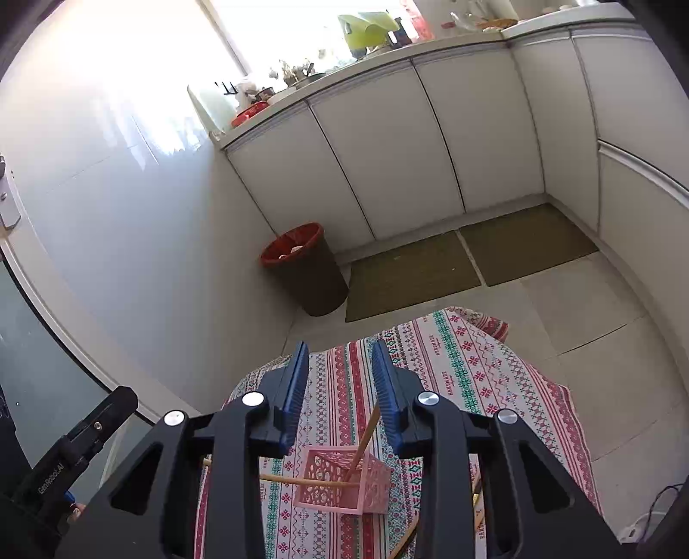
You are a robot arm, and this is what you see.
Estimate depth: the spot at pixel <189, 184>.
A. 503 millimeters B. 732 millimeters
B
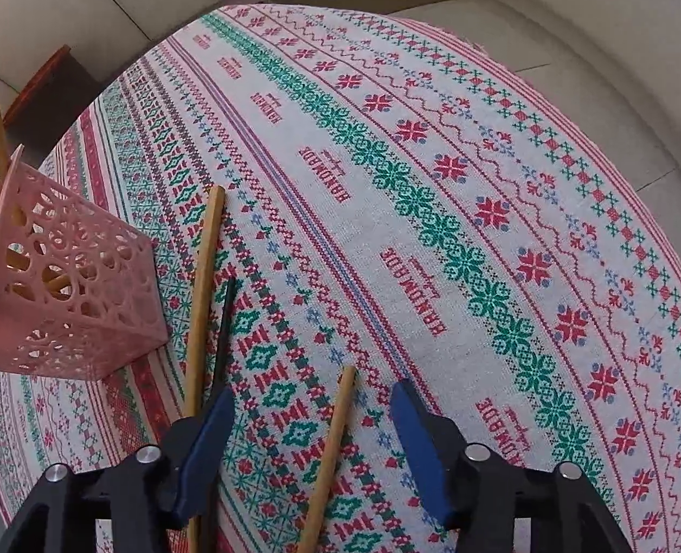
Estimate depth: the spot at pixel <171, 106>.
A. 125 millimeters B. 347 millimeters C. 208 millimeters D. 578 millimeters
C
